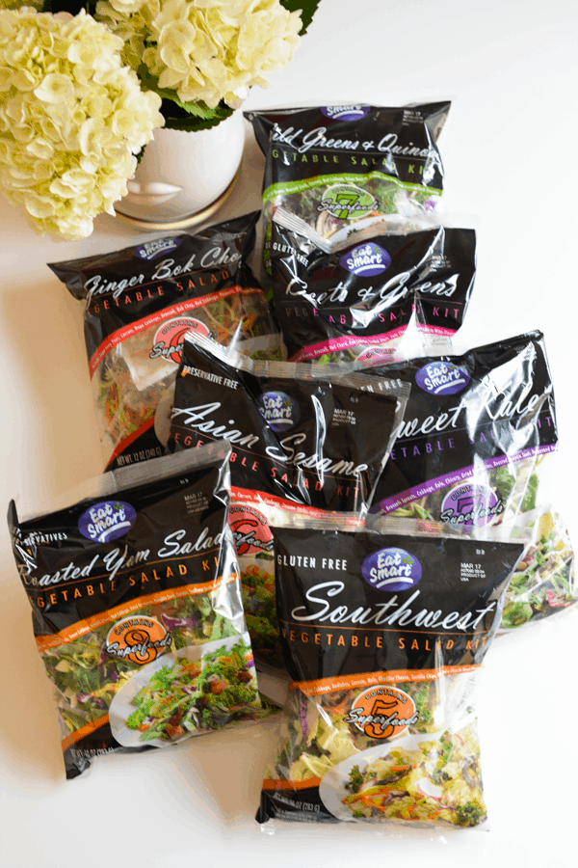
Prompt: If I drew a straight line from the white ceramic vase at <184, 176> to the point at <454, 691>, how long would it be?
Response: ~52.1 cm

Prompt: If I drew a straight line from the point at <229, 266> to the point at <55, 207>, how long would it be?
Response: ~22.5 cm

Prompt: Looking from the camera, how much further away is the white ceramic vase at <184, 176> than the point at <454, 691>?
Response: ~13.8 cm

Prompt: Give me the depth of the point at <55, 207>.
Response: ~77.3 cm

Prompt: What's the depth to the point at <230, 411>?
Response: ~87.0 cm

Prompt: Say the depth of the point at <229, 266>.
Response: ~96.3 cm

